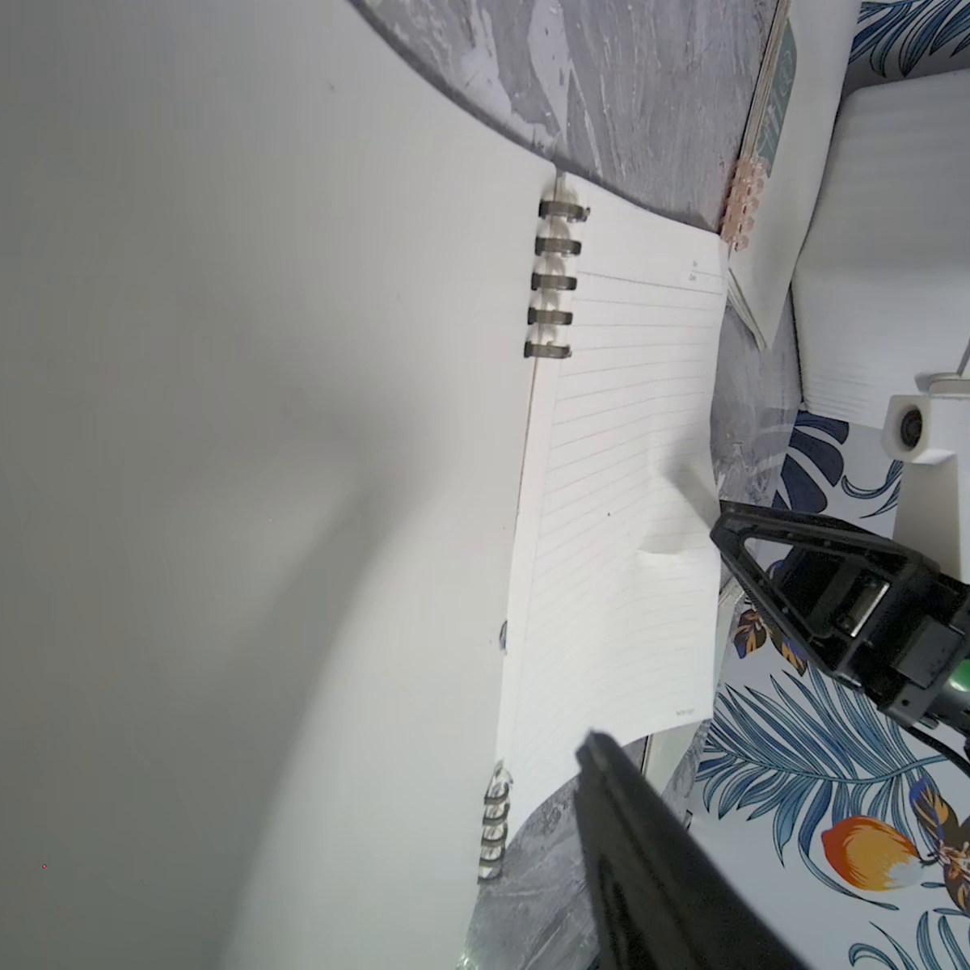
how far to the page near [614, 580] from the fingertips
[cm]
Answer:
20.4 cm
